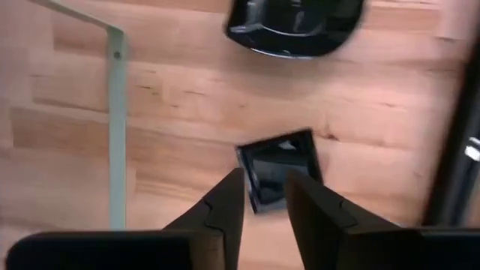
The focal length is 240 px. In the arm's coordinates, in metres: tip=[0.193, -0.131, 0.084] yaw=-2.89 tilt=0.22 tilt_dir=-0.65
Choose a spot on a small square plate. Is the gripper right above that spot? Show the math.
Small square plate: at (281, 169)
Going straight down, the gripper lands at: (273, 136)
Offset right in the image ≈ 0.007 m
Offset up in the image ≈ -0.028 m
Image right, in the arm's axes = (cos(yaw), sin(yaw)) = (cos(-2.89), sin(-2.89)) = (-0.969, -0.249)
Image up, in the arm's axes = (-sin(yaw), cos(yaw)) = (0.249, -0.969)
Move = offset right × image right + offset up × image up = 0.007 × (-0.969, -0.249) + (-0.028) × (0.249, -0.969) = (-0.014, 0.025) m
Goal = tip + move = (0.193, -0.131) + (-0.014, 0.025) = (0.179, -0.106) m
Length of the move = √((-0.014)² + 0.025²) = 0.029 m
Lined up (within 0.02 m)? 0.029 ≥ 0.02, so no
